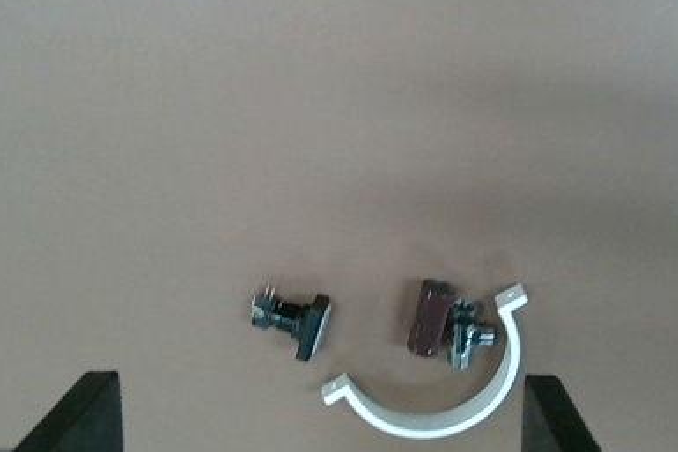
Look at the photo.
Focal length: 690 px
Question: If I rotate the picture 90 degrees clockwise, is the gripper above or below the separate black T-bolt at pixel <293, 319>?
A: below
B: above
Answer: A

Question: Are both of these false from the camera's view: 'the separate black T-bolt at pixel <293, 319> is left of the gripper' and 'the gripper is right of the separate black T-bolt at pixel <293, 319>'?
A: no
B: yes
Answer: A

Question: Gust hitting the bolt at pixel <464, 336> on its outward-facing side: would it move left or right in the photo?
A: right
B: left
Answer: B

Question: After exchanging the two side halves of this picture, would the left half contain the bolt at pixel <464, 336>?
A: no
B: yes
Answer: B

